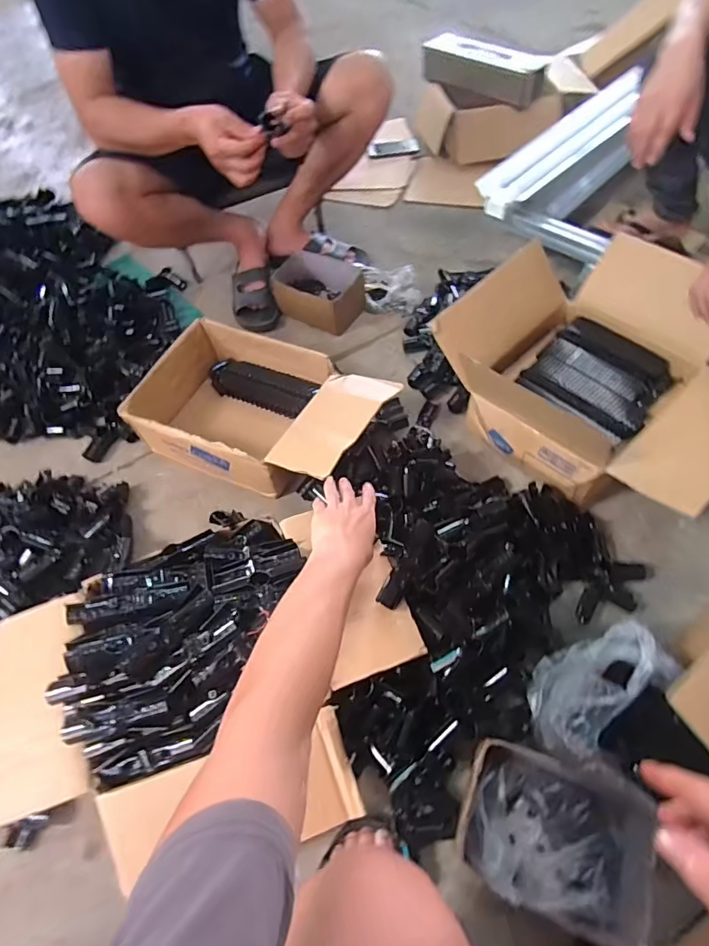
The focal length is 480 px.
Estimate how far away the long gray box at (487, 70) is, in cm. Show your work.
Endpoints: (422, 56), (544, 85)
Physical span ≈ 36.9 cm
Span in the image = sqrt((544 - 422)^2 + (85 - 56)^2) = 125 px
Depth = focal length * physical span / span in the image = 480 * 36.9 / 125 = 141.7 cm
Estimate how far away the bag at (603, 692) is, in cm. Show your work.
Endpoints: (537, 740), (652, 633)
Physical span ≈ 21.4 cm
Span in the image = sqrt((652 - 537)^2 + (740 - 633)^2) = 157 px
Depth = focal length * physical span / span in the image = 480 * 21.4 / 157 = 65.4 cm
